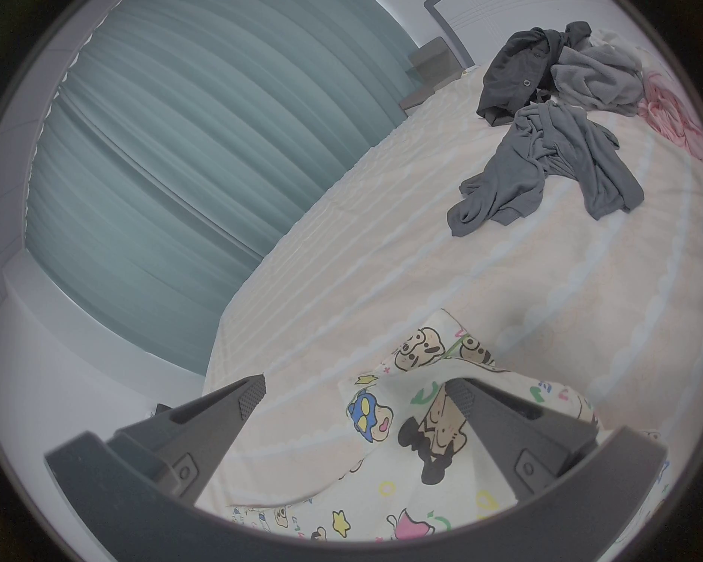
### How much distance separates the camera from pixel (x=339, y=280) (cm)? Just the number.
34.9

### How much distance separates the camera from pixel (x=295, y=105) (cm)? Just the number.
79.9

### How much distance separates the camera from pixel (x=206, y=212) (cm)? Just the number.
96.0

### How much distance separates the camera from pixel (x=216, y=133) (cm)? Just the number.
75.0

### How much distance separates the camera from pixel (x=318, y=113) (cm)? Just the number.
85.6

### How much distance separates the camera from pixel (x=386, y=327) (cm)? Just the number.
22.6

